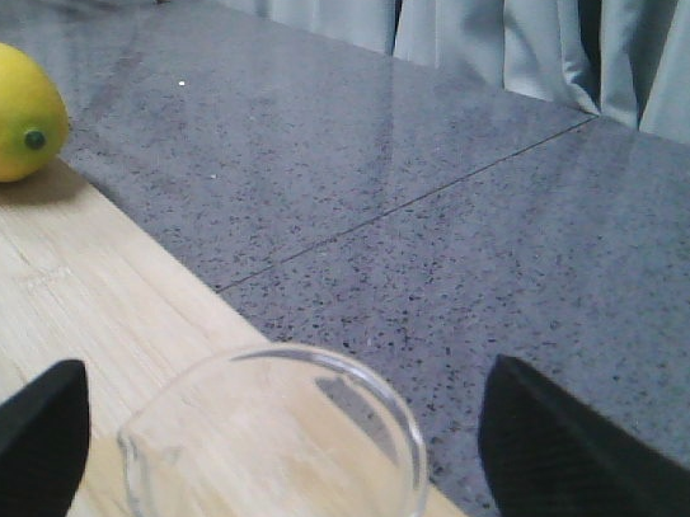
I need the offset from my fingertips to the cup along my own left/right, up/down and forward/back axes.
0.6 centimeters to the left / 5.0 centimeters down / 4.7 centimeters forward.
